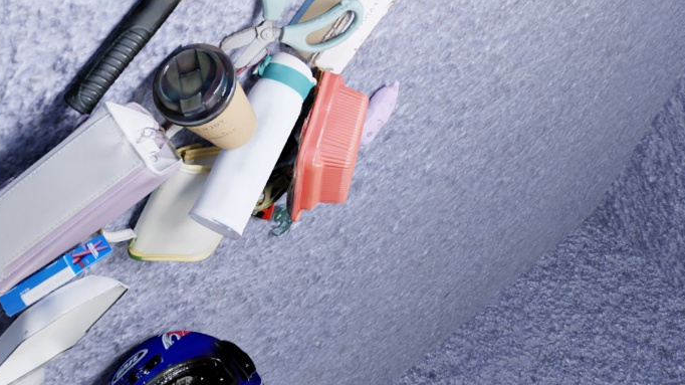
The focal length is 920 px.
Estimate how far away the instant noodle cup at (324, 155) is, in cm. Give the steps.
Edge pixels: (333, 72), (296, 221)
Actual span parallel to the image plane ~ 20.2 cm
Apparent span = sqrt((333 - 296)**2 + (221 - 72)**2) = 154 px
Depth = focal length * actual span / apparent span = 920 * 20.2 / 154 = 120.7 cm
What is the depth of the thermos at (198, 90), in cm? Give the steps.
Edge pixels: (214, 46), (214, 145)
Actual span parallel to the image plane ~ 10.8 cm
Apparent span = 145 - 46 = 99 px
Depth = focal length * actual span / apparent span = 920 * 10.8 / 99 = 100.4 cm
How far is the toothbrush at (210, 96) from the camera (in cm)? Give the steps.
Edge pixels: (213, 45), (213, 145)
Actual span parallel to the image plane ~ 11.5 cm
Apparent span = 145 - 45 = 100 px
Depth = focal length * actual span / apparent span = 920 * 11.5 / 100 = 105.8 cm
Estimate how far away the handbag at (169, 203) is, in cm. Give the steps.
Edge pixels: (180, 147), (180, 262)
Actual span parallel to the image plane ~ 14.3 cm
Apparent span = 262 - 147 = 115 px
Depth = focal length * actual span / apparent span = 920 * 14.3 / 115 = 114.4 cm
